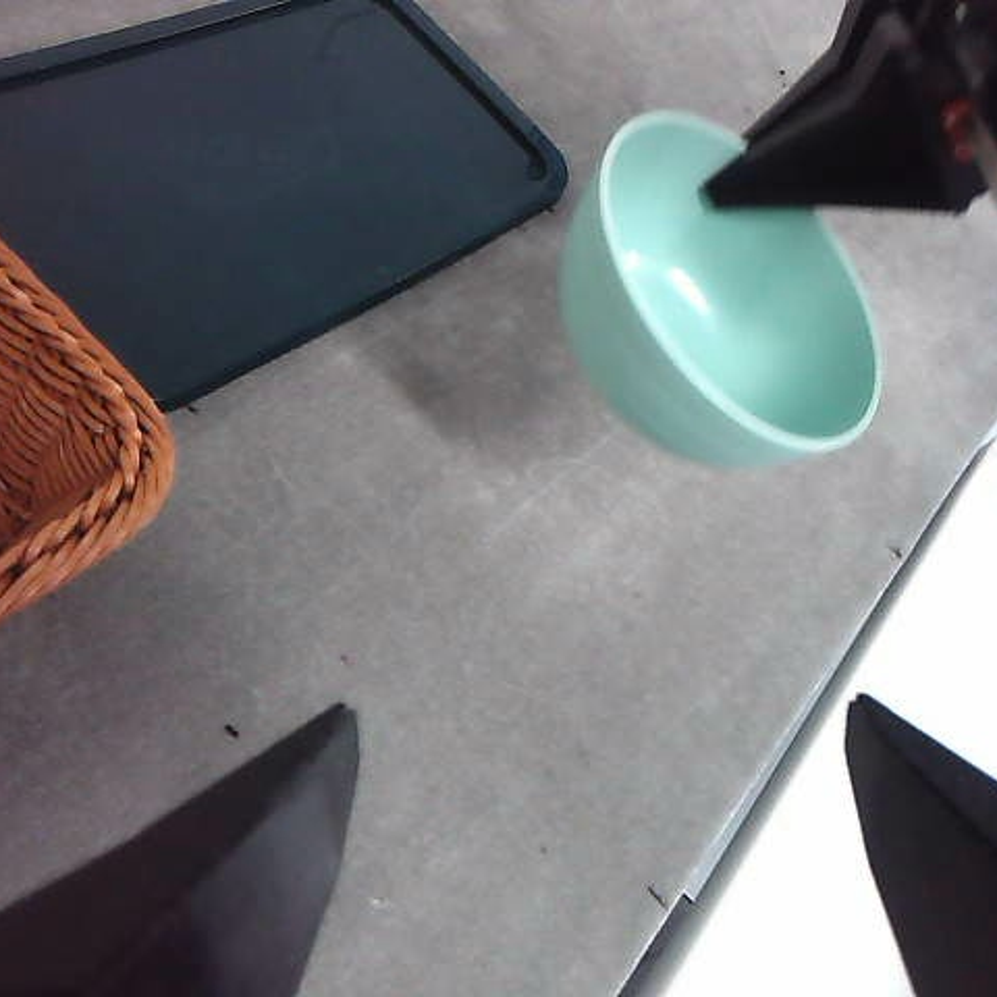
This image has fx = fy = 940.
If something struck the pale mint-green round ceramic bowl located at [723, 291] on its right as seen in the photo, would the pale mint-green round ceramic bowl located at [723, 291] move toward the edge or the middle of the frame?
the middle
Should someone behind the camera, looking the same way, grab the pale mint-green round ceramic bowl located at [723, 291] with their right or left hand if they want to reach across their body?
left
